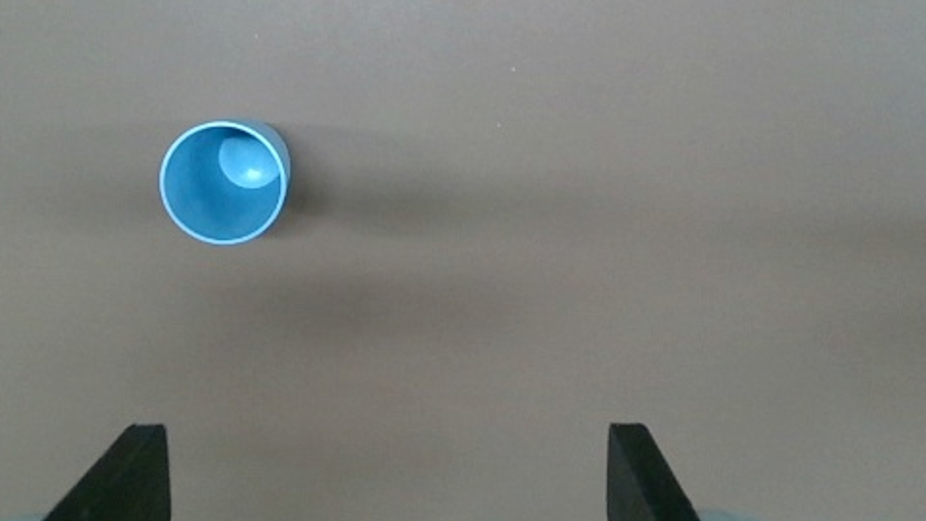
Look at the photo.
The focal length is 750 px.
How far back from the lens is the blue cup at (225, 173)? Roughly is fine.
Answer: 56 centimeters.
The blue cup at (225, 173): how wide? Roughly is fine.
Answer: 9 centimeters.
